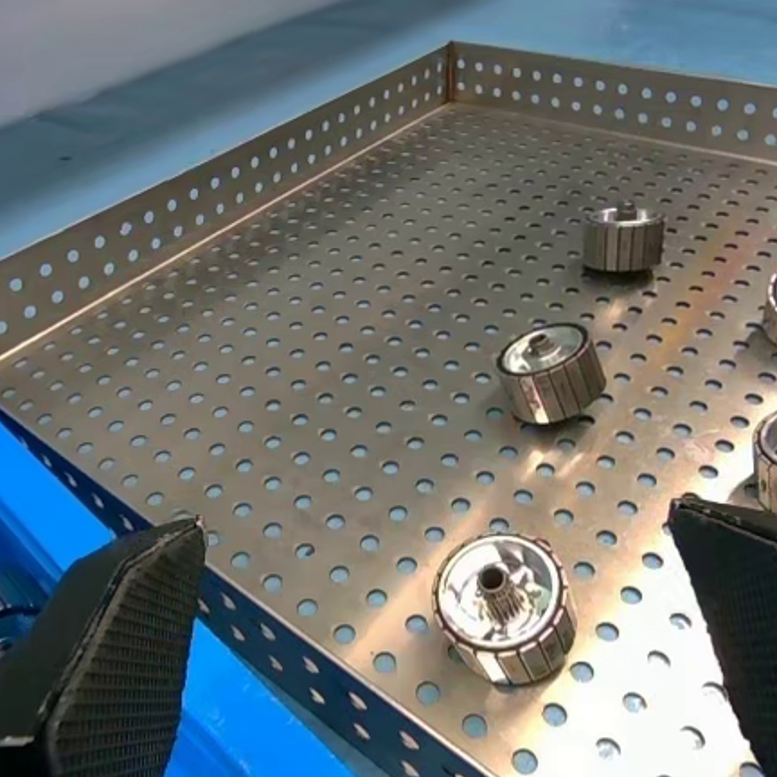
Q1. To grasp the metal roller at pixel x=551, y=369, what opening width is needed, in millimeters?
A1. About 38mm.

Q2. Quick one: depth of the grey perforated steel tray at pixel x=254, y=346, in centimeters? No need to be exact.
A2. Estimated at 33cm.

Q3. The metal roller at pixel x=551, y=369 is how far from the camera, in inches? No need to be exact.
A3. Roughly 10in from the viewpoint.

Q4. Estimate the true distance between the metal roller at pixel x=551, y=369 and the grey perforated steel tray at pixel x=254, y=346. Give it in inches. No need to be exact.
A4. It comes to 6in.

